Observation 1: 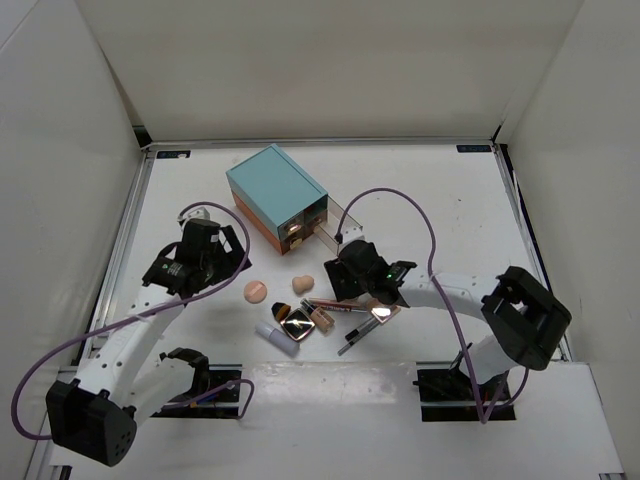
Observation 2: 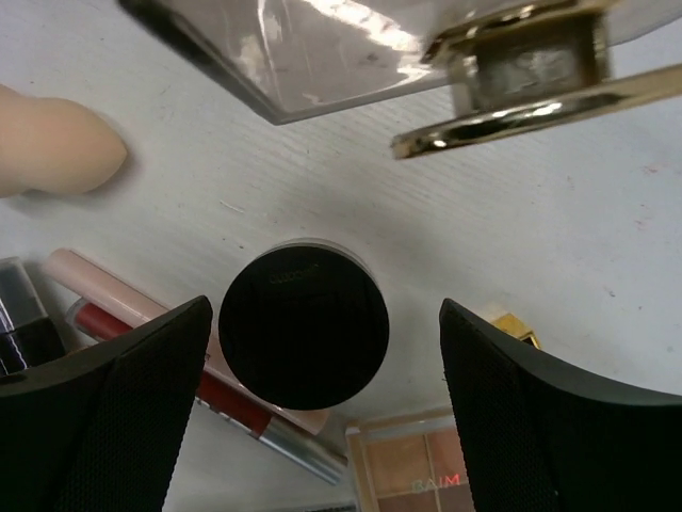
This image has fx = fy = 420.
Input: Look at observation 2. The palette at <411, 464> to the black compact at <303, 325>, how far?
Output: 0.085 m
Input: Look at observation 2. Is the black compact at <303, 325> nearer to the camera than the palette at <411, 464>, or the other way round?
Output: The black compact
